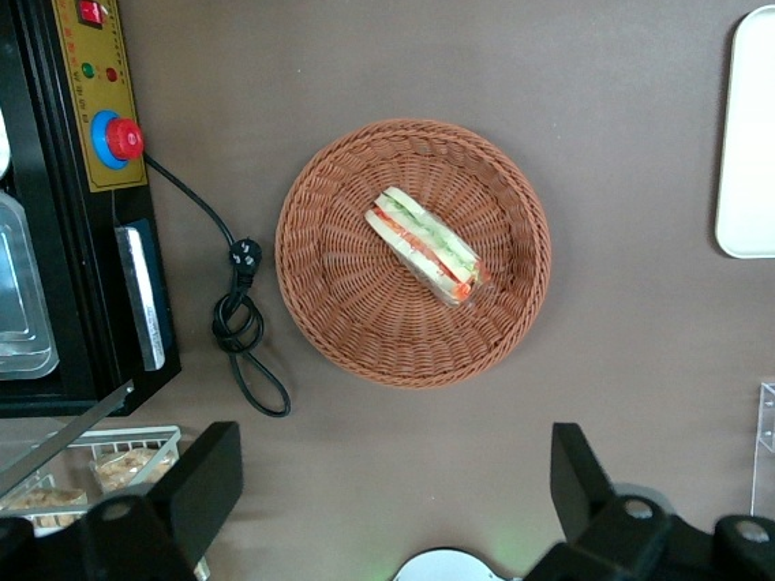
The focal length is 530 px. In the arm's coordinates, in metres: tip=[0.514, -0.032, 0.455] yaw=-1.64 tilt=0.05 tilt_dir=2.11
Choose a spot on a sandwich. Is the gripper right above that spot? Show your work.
Sandwich: at (425, 247)
Going straight down, the gripper lands at: (441, 243)
Gap right in the image ≈ -0.017 m
Gap up in the image ≈ -0.005 m
Image right, in the arm's axes = (cos(yaw), sin(yaw)) = (cos(-1.64), sin(-1.64)) = (-0.069, -0.998)
Image up, in the arm's axes = (-sin(yaw), cos(yaw)) = (0.998, -0.069)
Move = gap right * image right + gap up * image up = -0.017 * (-0.069, -0.998) + (-0.005) * (0.998, -0.069) = (-0.004, 0.017) m
New position = tip + move = (0.514, -0.032) + (-0.004, 0.017) = (0.510, -0.015) m
Length of the move = sqrt((-0.004)^2 + 0.017^2) = 0.017 m
Lined up (within 0.02 m)? 0.017 < 0.02, so yes
